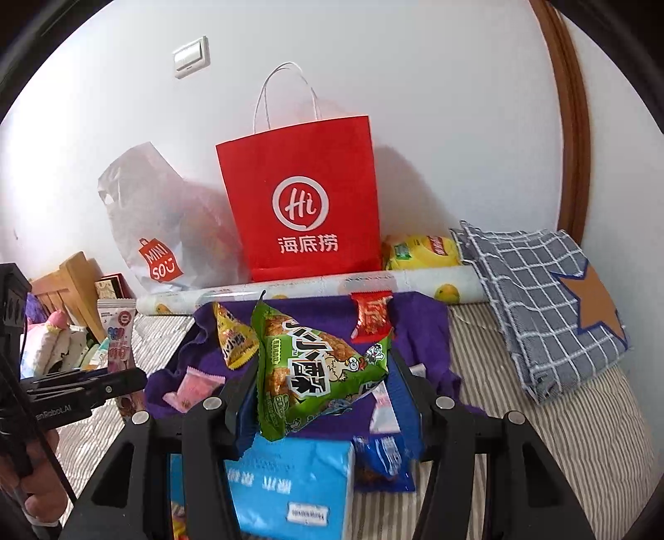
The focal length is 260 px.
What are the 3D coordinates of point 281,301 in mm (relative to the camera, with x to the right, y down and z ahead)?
(-68, 19, 368)

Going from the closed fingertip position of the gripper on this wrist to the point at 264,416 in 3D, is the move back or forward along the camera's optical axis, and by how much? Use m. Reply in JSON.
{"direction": "back", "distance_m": 0.040}

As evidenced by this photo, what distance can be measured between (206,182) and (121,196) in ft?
0.689

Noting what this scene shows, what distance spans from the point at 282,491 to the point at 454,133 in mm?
554

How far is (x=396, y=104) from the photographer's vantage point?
0.357 metres

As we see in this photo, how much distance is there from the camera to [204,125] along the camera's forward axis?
1.311 ft

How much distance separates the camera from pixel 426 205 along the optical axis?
452 millimetres

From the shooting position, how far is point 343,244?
381 millimetres

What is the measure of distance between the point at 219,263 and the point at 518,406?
19.35 inches

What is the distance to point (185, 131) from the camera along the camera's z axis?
406 millimetres

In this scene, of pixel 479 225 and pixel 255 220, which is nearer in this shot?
pixel 255 220

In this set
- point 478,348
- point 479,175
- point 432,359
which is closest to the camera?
point 432,359

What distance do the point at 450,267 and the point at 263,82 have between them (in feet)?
1.543

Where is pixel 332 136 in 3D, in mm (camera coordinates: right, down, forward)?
(6, -198, 289)

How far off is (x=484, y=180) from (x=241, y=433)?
0.541m

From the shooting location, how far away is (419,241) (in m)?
0.435

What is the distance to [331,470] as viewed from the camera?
0.473 ft

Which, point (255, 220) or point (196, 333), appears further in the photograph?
point (255, 220)

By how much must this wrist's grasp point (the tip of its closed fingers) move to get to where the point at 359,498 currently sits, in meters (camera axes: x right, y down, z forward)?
(0.025, 0.143, 0.034)

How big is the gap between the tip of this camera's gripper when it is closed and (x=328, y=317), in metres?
0.230

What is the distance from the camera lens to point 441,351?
0.245 m

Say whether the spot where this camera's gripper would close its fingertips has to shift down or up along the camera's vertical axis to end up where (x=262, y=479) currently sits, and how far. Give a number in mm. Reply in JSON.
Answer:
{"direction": "down", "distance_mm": 98}

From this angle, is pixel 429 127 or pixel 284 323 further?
pixel 429 127

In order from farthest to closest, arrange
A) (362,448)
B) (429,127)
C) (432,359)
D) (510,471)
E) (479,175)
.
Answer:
(479,175) > (429,127) > (432,359) > (362,448) > (510,471)

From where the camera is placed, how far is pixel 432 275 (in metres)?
0.354

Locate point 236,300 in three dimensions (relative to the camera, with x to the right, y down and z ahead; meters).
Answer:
(-0.143, 0.018, 0.379)

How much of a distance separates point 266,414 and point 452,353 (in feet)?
0.878
